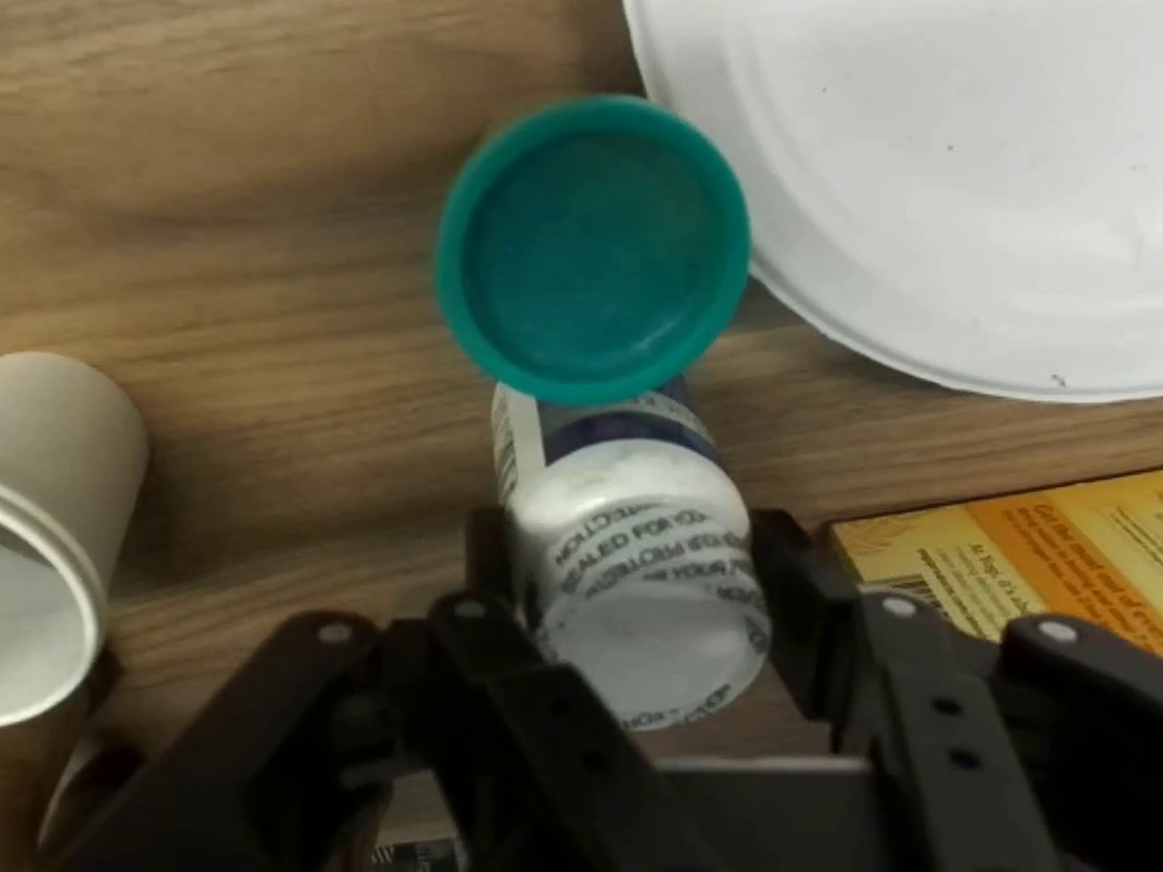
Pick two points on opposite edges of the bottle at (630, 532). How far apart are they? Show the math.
True span ~ 5.7 cm
Endpoints: (611, 405), (660, 729)
Apparent span = sqrt((660 - 611)**2 + (729 - 405)**2) = 328 px
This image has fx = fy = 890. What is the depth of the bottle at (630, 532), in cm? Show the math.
Depth = focal length * true span / apparent span = 890 * 5.7 / 328 = 15.5 cm
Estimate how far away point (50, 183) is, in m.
0.189
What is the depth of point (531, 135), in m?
0.132
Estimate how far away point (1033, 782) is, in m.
0.116
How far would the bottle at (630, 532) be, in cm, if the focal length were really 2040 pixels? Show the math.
Depth = focal length * true span / apparent span = 2040 * 5.7 / 328 = 35.5 cm
